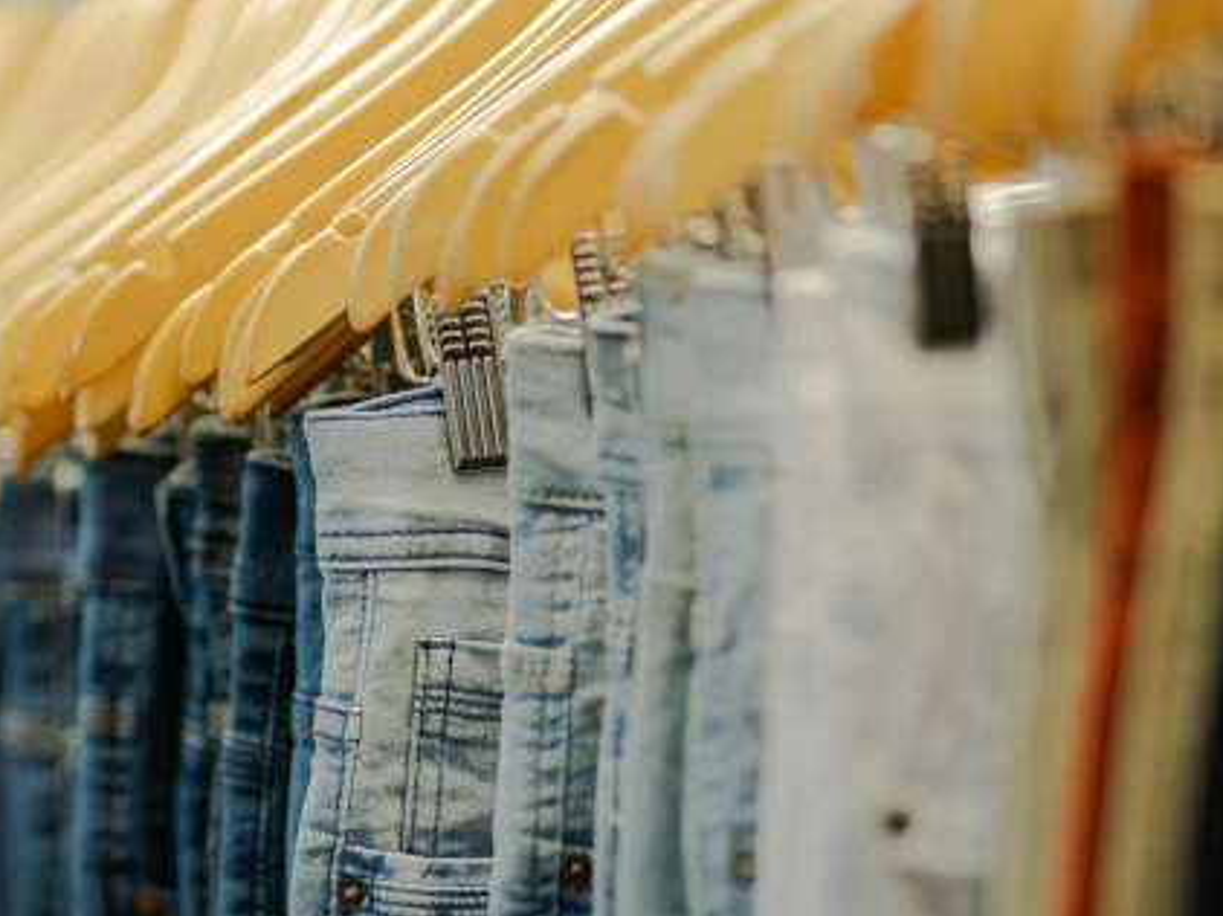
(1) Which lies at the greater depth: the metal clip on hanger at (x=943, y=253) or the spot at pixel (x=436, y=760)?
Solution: the spot at pixel (x=436, y=760)
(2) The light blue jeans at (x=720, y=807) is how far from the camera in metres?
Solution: about 0.874m
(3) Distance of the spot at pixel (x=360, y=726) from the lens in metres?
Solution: about 1.021m
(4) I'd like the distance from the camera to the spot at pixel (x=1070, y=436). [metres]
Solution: about 0.767m
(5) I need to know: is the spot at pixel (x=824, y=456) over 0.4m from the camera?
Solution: yes
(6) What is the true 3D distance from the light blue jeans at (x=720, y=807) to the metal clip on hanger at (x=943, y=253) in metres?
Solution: about 0.154m
